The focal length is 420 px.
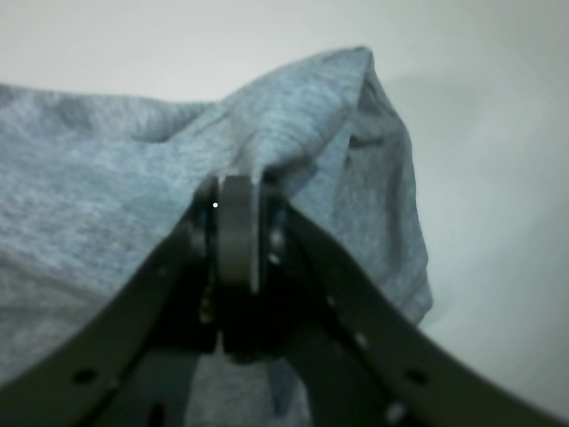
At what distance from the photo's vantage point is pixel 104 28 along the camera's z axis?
195 mm

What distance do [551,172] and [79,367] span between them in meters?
0.253

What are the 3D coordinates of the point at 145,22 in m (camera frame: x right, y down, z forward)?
(-0.066, -0.090, 0.199)

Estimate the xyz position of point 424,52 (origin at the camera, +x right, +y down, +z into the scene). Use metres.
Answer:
(0.073, -0.084, 0.224)

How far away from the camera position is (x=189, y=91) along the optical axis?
201 millimetres

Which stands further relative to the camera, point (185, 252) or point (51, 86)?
point (51, 86)

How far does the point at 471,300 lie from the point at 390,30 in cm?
14.8

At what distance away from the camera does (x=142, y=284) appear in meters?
0.077

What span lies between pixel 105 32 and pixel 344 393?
195 millimetres

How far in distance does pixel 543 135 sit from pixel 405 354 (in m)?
0.223

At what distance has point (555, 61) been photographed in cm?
23.7

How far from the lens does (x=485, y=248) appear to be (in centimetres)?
22.5

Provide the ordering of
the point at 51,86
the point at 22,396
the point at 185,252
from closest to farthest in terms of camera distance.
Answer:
the point at 22,396, the point at 185,252, the point at 51,86

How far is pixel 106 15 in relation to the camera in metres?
0.196

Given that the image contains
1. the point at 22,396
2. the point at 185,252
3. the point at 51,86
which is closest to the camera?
the point at 22,396

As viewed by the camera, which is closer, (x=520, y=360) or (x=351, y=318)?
(x=351, y=318)

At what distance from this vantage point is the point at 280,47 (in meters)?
0.210

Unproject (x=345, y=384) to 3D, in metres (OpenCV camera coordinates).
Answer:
(0.010, 0.028, 0.067)

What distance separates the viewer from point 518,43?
234 mm

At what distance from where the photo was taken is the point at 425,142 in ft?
0.727

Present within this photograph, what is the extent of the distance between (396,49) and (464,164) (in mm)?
70

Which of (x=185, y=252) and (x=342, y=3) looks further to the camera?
(x=342, y=3)

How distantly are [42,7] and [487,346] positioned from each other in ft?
0.911
